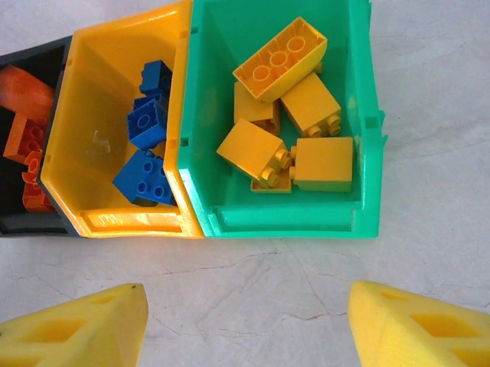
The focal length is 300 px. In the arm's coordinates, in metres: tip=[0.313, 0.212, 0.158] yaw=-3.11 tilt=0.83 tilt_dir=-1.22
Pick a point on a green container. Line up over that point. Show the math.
Green container: pixel (228, 28)
Where the gripper would land: (309, 288)
Offset right in the image ~ -0.041 m
Offset up in the image ~ 0.201 m
Image right, in the arm's axes = (cos(yaw), sin(yaw)) = (cos(-3.11), sin(-3.11)) = (-1.000, -0.032)
Image up, in the arm's axes = (-sin(yaw), cos(yaw)) = (0.032, -1.000)
Move = offset right * image right + offset up * image up = -0.041 * (-1.000, -0.032) + 0.201 * (0.032, -1.000) = (0.047, -0.200) m
Goal = tip + move = (0.313, 0.212) + (0.047, -0.200) = (0.360, 0.012) m
Distance to move = sqrt(0.047**2 + (-0.200)**2) = 0.205 m
Lined up before moving (within 0.02 m)? 0.205 >= 0.02, so no
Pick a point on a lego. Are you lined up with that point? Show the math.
Lego: pixel (311, 108)
Where the gripper would land: (309, 288)
Offset right in the image ~ 0.017 m
Offset up in the image ~ 0.126 m
Image right, in the arm's axes = (cos(yaw), sin(yaw)) = (cos(-3.11), sin(-3.11)) = (-1.000, -0.032)
Image up, in the arm's axes = (-sin(yaw), cos(yaw)) = (0.032, -1.000)
Move = offset right * image right + offset up * image up = 0.017 * (-1.000, -0.032) + 0.126 * (0.032, -1.000) = (-0.013, -0.127) m
Goal = tip + move = (0.313, 0.212) + (-0.013, -0.127) = (0.300, 0.085) m
Distance to move = sqrt((-0.013)**2 + (-0.127)**2) = 0.128 m
Lined up (within 0.02 m)? 0.128 >= 0.02, so no
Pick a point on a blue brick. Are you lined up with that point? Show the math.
Blue brick: pixel (147, 121)
Where the gripper would land: (309, 288)
Offset right in the image ~ -0.122 m
Offset up in the image ~ 0.138 m
Image right, in the arm's axes = (cos(yaw), sin(yaw)) = (cos(-3.11), sin(-3.11)) = (-1.000, -0.032)
Image up, in the arm's axes = (-sin(yaw), cos(yaw)) = (0.032, -1.000)
Move = offset right * image right + offset up * image up = -0.122 * (-1.000, -0.032) + 0.138 * (0.032, -1.000) = (0.126, -0.134) m
Goal = tip + move = (0.313, 0.212) + (0.126, -0.134) = (0.439, 0.078) m
Distance to move = sqrt(0.126**2 + (-0.134)**2) = 0.184 m
Lined up (within 0.02 m)? 0.184 >= 0.02, so no
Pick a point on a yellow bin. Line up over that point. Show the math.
Yellow bin: pixel (89, 148)
Where the gripper would land: (309, 288)
Offset right in the image ~ -0.175 m
Offset up in the image ~ 0.119 m
Image right, in the arm's axes = (cos(yaw), sin(yaw)) = (cos(-3.11), sin(-3.11)) = (-1.000, -0.032)
Image up, in the arm's axes = (-sin(yaw), cos(yaw)) = (0.032, -1.000)
Move = offset right * image right + offset up * image up = -0.175 * (-1.000, -0.032) + 0.119 * (0.032, -1.000) = (0.179, -0.113) m
Goal = tip + move = (0.313, 0.212) + (0.179, -0.113) = (0.492, 0.099) m
Distance to move = sqrt(0.179**2 + (-0.113)**2) = 0.212 m
Lined up before moving (within 0.02 m)? 0.212 >= 0.02, so no
